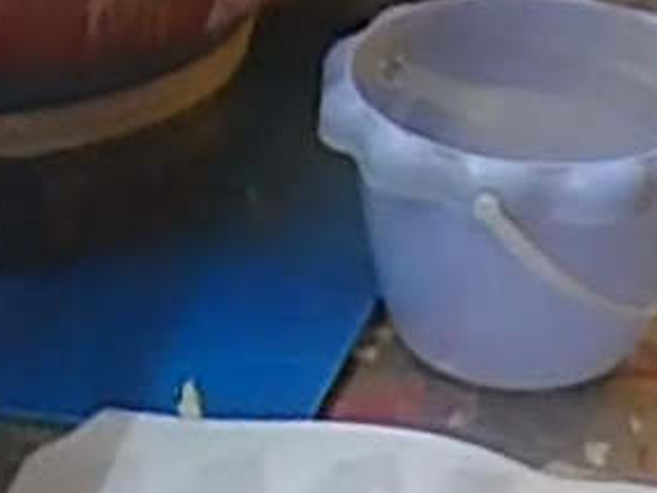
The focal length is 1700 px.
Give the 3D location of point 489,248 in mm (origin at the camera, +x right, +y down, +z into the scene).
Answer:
(57, 1, 605)

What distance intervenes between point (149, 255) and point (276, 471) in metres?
0.156

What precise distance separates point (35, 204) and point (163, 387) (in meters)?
0.097

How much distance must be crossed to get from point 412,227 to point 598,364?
11.0 cm

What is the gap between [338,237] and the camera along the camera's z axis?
2.481 ft

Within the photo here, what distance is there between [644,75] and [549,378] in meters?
0.137

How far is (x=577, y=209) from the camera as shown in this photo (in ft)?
1.894

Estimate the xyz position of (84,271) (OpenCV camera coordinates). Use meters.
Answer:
(-0.099, 0.010, 0.717)

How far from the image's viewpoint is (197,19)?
660mm

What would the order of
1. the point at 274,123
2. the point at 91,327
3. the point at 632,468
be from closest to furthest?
the point at 632,468 < the point at 91,327 < the point at 274,123

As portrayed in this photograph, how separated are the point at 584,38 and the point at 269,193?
0.163 m

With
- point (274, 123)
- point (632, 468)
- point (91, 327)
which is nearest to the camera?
point (632, 468)

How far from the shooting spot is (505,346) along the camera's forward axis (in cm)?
65.9

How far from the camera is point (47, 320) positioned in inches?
27.27

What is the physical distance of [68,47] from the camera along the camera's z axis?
2.066 feet

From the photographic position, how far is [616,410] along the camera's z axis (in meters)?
0.649

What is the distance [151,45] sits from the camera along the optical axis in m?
0.660

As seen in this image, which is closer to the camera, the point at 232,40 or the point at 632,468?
the point at 632,468

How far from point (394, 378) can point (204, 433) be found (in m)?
0.080

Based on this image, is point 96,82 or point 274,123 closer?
point 96,82

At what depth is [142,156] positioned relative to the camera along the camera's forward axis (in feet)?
2.325

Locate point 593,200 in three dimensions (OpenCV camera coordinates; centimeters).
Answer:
(9.0, -1.6, 57.6)

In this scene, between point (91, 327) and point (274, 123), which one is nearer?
point (91, 327)
